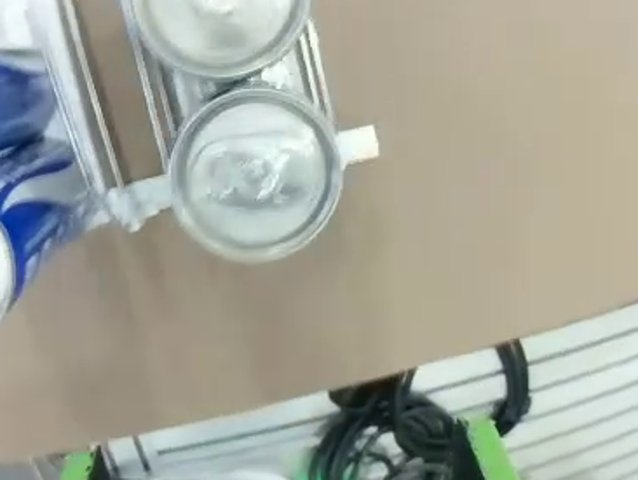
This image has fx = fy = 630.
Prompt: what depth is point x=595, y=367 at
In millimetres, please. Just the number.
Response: 567

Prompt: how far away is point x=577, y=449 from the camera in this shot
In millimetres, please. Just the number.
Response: 592

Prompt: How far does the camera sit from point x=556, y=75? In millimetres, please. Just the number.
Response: 349

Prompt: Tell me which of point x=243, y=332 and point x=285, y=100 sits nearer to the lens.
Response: point x=285, y=100

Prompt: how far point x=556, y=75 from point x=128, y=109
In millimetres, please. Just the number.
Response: 245

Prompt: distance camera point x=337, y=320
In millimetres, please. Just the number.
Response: 371

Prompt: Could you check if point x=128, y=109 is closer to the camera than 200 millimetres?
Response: no

